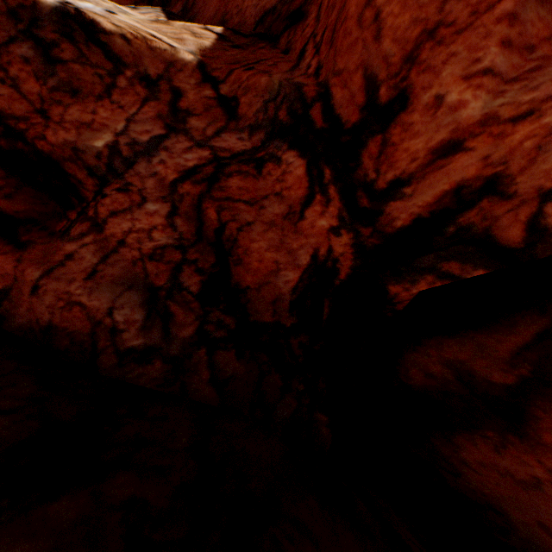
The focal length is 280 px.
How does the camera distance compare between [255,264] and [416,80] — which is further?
[255,264]

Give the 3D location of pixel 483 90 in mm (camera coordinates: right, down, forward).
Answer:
(2363, -2118, 3145)

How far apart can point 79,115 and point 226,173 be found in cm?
262

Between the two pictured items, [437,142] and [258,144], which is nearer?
[437,142]

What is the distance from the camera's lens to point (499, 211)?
366 cm

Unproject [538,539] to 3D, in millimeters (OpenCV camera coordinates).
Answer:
(5018, 5034, 5273)

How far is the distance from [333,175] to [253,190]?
1423 mm

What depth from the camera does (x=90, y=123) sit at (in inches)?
185

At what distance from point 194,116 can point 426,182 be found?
4100 millimetres

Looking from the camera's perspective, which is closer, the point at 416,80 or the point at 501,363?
the point at 416,80

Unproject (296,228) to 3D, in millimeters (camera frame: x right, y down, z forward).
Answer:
(353, -818, 4801)

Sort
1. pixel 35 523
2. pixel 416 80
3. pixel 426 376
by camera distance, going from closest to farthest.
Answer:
pixel 35 523 < pixel 416 80 < pixel 426 376

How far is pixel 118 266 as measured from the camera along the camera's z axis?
15.1 ft

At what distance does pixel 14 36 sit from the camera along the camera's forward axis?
14.6ft

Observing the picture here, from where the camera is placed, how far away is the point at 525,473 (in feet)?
17.0

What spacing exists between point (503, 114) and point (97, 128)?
19.3ft

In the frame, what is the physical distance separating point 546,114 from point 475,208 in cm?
115

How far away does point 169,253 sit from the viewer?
15.6 ft

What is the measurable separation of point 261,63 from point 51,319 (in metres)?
5.89

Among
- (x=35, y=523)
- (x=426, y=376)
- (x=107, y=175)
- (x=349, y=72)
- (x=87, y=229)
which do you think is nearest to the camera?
(x=35, y=523)

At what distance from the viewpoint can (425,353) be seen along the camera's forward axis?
230 inches

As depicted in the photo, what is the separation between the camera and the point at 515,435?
520cm

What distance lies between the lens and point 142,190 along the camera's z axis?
15.6ft
